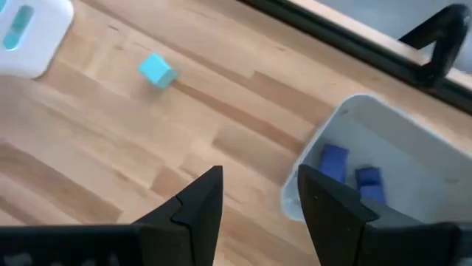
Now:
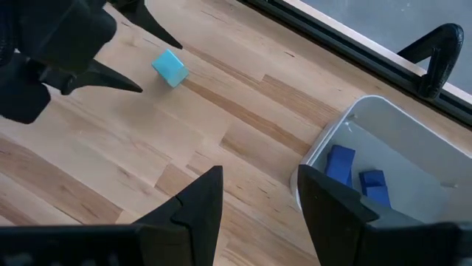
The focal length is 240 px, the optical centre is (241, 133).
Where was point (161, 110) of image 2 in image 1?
[152, 112]
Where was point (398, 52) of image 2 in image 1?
[400, 38]
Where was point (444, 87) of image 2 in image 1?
[447, 76]
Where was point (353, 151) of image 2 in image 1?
[346, 151]
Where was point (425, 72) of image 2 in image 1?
[428, 60]
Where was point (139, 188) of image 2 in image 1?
[135, 190]
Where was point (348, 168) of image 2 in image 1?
[341, 168]
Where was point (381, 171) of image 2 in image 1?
[378, 168]
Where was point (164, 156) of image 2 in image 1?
[158, 158]
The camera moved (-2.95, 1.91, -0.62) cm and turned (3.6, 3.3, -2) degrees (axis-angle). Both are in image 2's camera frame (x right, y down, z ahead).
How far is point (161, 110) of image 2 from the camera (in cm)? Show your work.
Match in image 1: (152, 112)
Lens distortion: small
Without the rotation = (152, 112) rotated by (-3.6, -3.3, 2) degrees = (137, 123)
Disparity in x = 137 - 161 = -24 px
Pixels from centre = 137 - 241 = -104 px
Depth = (focal length * move right - pixels from centre * move ahead) / disparity = (240 * (-2.95) - (-104) * (-0.62)) / (-24) = (-708 - 64.48) / (-24) = -772.48 / (-24) = 32.2 cm
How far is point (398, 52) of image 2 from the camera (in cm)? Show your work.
Match in image 1: (400, 38)
Lens distortion: small
Without the rotation = (400, 38) rotated by (-3.6, -3.3, 2) degrees = (380, 63)
Disparity in x = 380 - 398 = -18 px
Pixels from centre = 380 - 241 = 139 px
Depth = (focal length * move right - pixels from centre * move ahead) / disparity = (240 * (-2.95) - 139 * (-0.62)) / (-18) = (-708 - (-86.18)) / (-18) = -621.82 / (-18) = 34.5 cm
